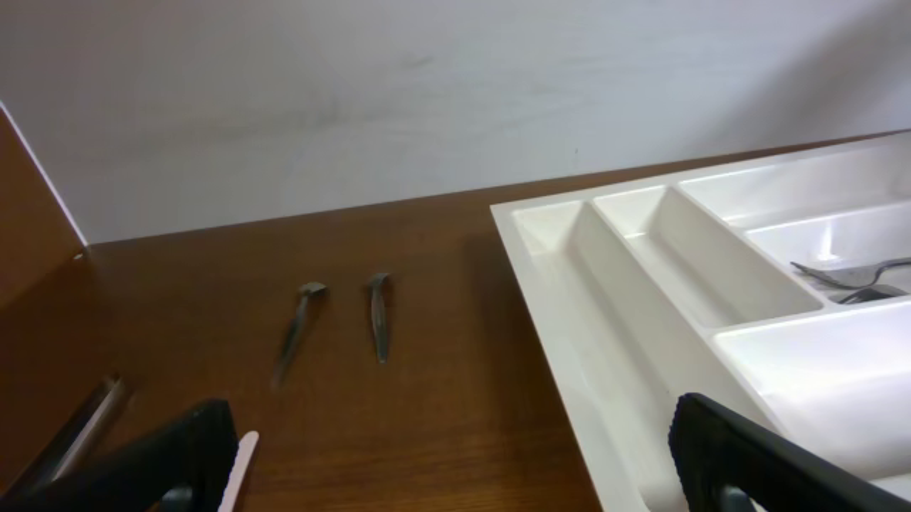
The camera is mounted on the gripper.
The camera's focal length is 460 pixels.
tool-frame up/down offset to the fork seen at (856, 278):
10.0cm down
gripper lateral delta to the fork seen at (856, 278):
31.2cm right
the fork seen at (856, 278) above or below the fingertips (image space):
above
